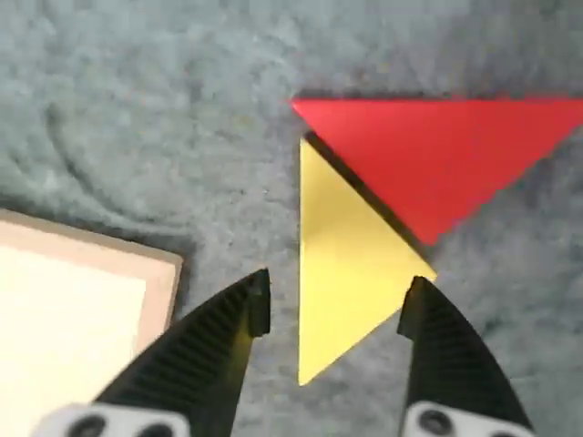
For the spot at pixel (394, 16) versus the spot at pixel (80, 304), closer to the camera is the spot at pixel (394, 16).
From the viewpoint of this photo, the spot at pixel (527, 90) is 5.2 inches away.
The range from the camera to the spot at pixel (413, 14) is 5.0 inches.
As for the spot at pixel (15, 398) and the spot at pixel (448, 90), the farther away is the spot at pixel (15, 398).
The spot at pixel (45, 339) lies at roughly 6.3 inches from the camera.
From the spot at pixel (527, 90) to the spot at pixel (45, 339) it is 7.7 inches.
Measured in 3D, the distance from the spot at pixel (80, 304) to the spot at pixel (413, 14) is 6.0 inches.
